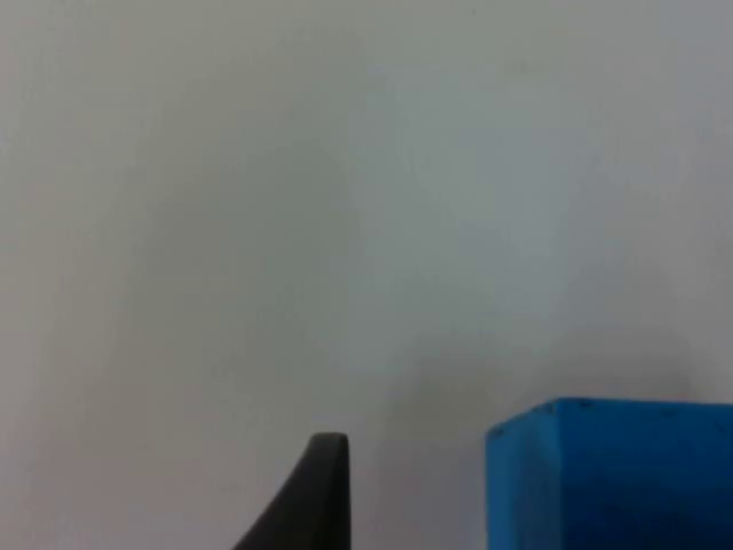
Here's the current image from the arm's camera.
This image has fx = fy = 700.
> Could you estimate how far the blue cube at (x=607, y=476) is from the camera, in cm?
11.4 cm
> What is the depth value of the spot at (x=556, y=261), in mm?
184 mm
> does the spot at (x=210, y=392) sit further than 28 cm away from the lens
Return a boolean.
False
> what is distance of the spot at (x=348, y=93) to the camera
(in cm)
19.7 cm
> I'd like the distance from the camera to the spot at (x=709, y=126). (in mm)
203 mm
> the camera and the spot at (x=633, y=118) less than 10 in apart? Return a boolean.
True
